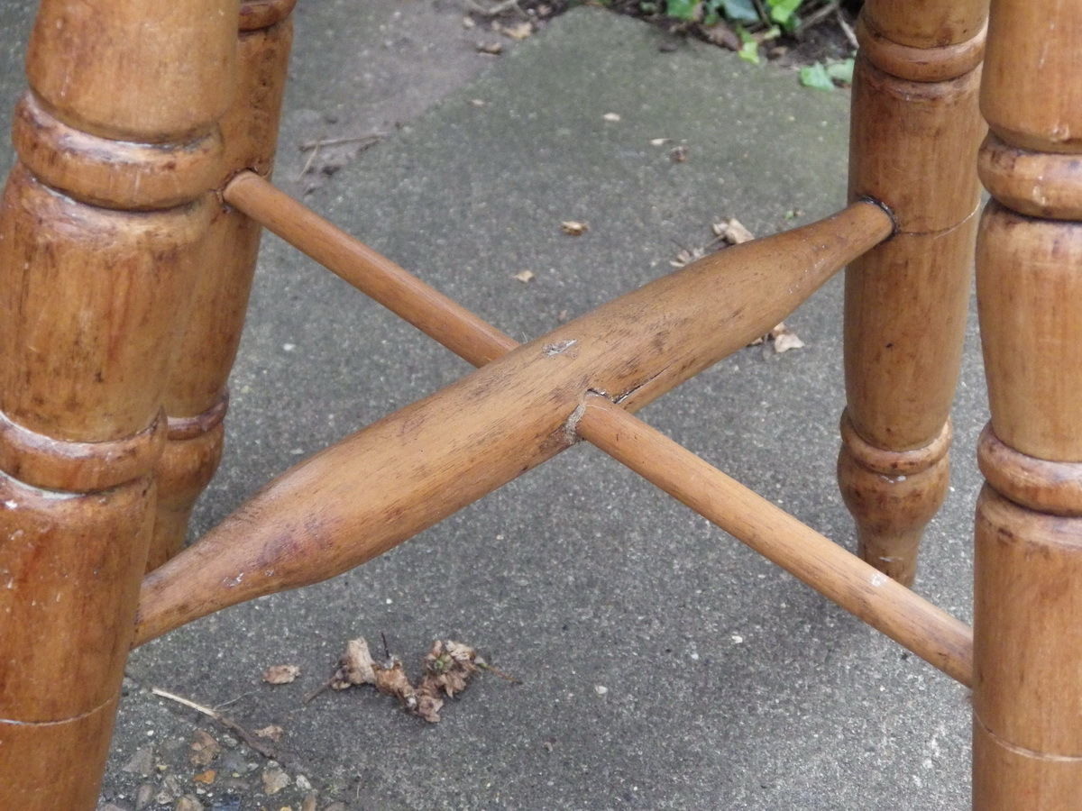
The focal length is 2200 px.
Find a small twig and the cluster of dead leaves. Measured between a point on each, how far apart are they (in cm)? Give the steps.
Small twig: pixel (223, 721), depth ≈ 69.5 cm
Cluster of dead leaves: pixel (395, 680), depth ≈ 70.2 cm
Offset across the image ≈ 5.5 cm
Depth offset = 70.2 - 69.5 = 0.7 cm
Total distance = sqrt(offset across the image^2 + depth offset^2) = sqrt(5.5^2 + 0.7^2) = 5.5 cm
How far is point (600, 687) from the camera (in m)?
0.71
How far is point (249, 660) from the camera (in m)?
0.72
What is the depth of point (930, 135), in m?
0.62
